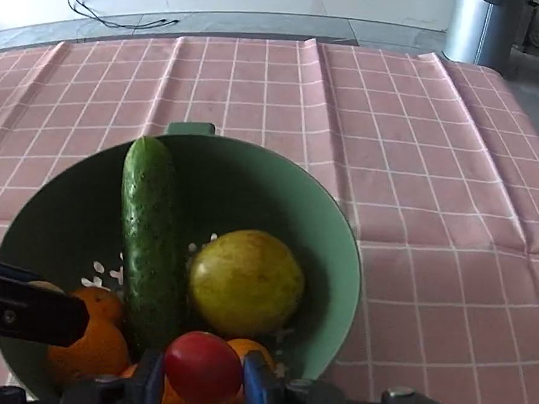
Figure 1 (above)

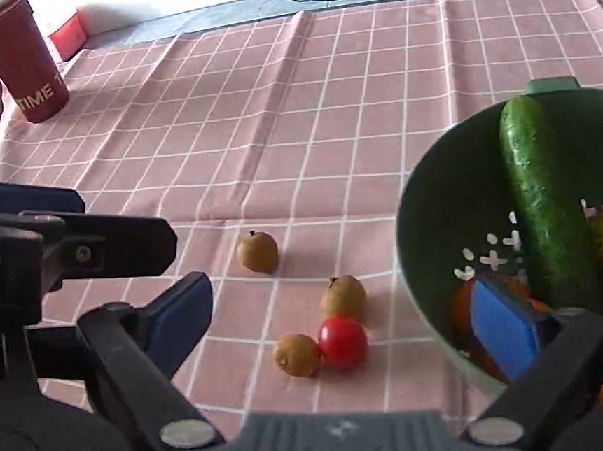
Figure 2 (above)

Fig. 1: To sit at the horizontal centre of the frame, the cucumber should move right.
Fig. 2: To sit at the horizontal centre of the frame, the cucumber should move left.
